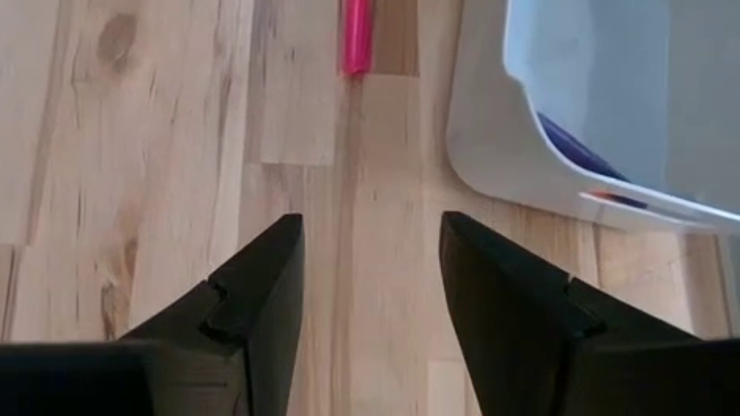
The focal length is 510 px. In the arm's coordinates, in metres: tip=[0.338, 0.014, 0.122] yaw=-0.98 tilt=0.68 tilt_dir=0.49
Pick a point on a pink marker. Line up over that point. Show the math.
Pink marker: pixel (358, 2)
Where the gripper would land: (330, 275)
Offset right in the image ≈ 0.013 m
Offset up in the image ≈ 0.138 m
Image right, in the arm's axes = (cos(yaw), sin(yaw)) = (cos(-0.98), sin(-0.98)) = (0.557, -0.830)
Image up, in the arm's axes = (-sin(yaw), cos(yaw)) = (0.830, 0.557)
Move = offset right * image right + offset up * image up = 0.013 * (0.557, -0.830) + 0.138 * (0.830, 0.557) = (0.122, 0.066) m
Target = tip + move = (0.338, 0.014) + (0.122, 0.066) = (0.460, 0.080) m
Length of the move = sqrt(0.122^2 + 0.066^2) = 0.139 m
Already lined up (within 0.02 m)? 0.139 >= 0.02, so no
